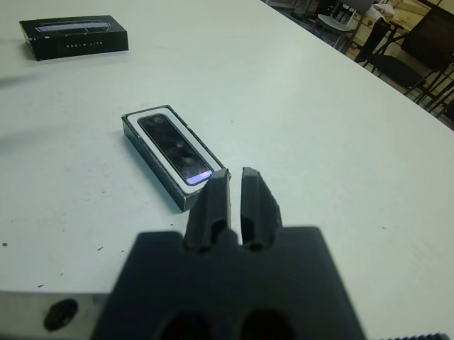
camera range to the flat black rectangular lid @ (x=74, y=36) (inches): 9.6
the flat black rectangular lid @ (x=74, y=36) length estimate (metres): 0.111
